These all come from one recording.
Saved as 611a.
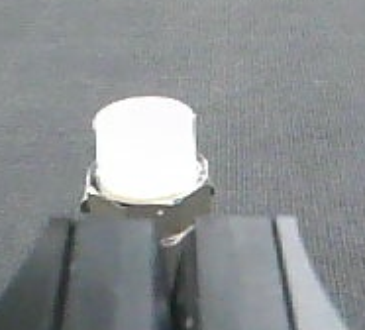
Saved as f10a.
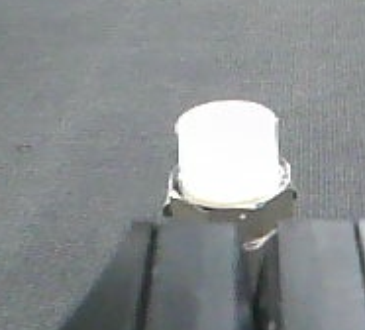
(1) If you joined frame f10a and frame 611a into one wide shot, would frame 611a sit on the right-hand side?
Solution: yes
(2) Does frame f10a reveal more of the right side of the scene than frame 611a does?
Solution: no
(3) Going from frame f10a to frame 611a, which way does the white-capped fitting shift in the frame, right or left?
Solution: left
